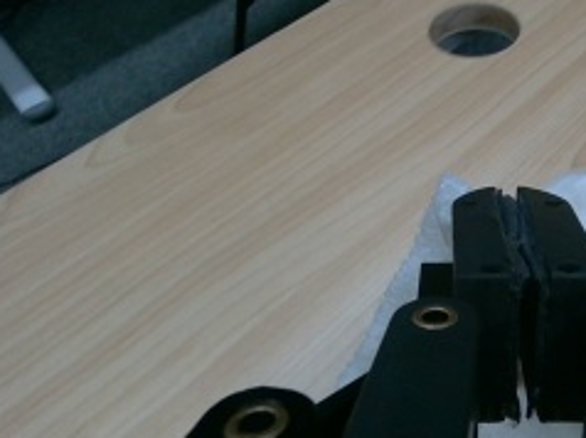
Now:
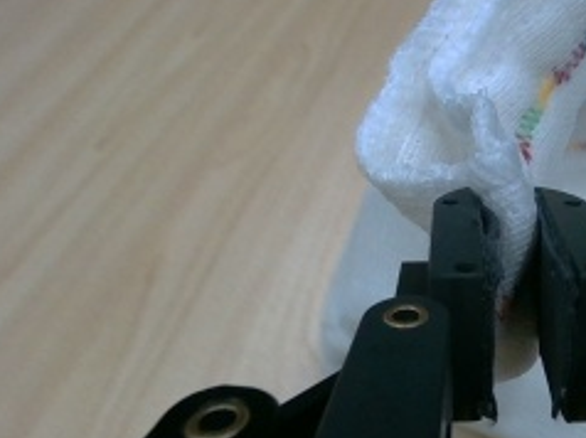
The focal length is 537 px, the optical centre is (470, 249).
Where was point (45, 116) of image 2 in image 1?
[391, 211]
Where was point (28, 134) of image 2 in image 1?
[370, 227]
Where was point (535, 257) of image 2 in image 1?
moved
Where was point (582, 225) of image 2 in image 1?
on the gripper
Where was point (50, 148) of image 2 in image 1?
[391, 258]
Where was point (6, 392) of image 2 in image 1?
out of view
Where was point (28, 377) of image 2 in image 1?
out of view
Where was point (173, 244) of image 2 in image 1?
out of view
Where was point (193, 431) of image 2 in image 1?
on the gripper
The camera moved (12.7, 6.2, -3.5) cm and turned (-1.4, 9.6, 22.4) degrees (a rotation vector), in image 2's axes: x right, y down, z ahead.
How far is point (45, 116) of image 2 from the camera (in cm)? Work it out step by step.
Same point in image 1: (391, 211)
Lens distortion: small
Corrected for the turn = (391, 211) rotated by (1.4, -9.6, -22.4) degrees = (286, 249)
Parallax in x = 286 − 45 = 241 px
Pixels from centre = 286 − 470 = -184 px
Depth = (focal length × move right − pixels from centre × move ahead) ÷ parallax = (537 × 12.7 − (-184) × (-3.5)) ÷ 241 = (6819.9 − 644) ÷ 241 = 6175.9 ÷ 241 = 25.6 cm
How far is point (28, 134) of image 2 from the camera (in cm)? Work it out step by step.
Same point in image 1: (370, 227)
Lens distortion: too large to triangulate
Depth ≈ 24.4 cm
